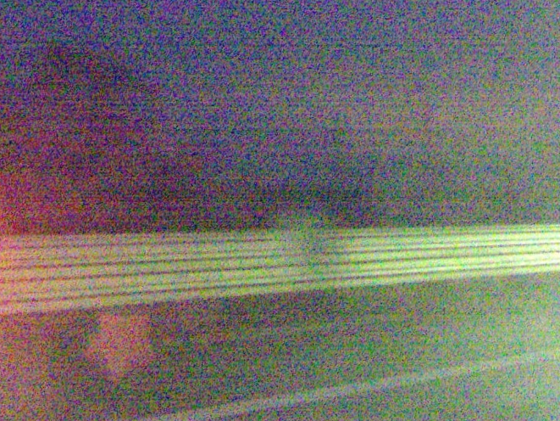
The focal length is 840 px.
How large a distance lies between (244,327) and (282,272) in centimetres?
88

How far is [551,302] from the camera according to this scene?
1175 centimetres

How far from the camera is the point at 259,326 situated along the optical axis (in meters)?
9.64

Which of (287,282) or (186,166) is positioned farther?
(186,166)

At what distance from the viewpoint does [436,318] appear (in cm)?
1060

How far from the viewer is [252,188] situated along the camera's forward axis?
51.8 meters

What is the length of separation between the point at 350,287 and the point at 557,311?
277 cm

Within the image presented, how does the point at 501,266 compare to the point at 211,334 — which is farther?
the point at 501,266

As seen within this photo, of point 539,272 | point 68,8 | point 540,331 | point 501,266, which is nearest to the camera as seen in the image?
point 68,8

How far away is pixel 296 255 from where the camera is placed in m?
10.3

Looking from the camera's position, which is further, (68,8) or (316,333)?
(316,333)

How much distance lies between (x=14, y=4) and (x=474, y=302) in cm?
1004

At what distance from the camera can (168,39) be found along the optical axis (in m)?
2.90

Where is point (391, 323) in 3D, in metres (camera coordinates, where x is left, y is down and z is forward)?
(-1.44, 1.37, 10.52)

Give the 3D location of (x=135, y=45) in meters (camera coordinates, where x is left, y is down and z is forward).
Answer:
(0.45, -0.51, 2.76)

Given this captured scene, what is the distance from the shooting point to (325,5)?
7.29 feet

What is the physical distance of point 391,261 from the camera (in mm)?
11125

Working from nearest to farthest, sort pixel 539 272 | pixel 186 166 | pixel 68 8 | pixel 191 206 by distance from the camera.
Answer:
pixel 68 8, pixel 539 272, pixel 191 206, pixel 186 166

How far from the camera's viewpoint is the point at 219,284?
9.75m

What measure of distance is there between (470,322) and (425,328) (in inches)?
23.2

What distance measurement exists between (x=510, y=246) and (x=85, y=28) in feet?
34.6

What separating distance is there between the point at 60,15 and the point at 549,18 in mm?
1544

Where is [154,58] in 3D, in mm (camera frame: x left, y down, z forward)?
(403, -484, 2853)
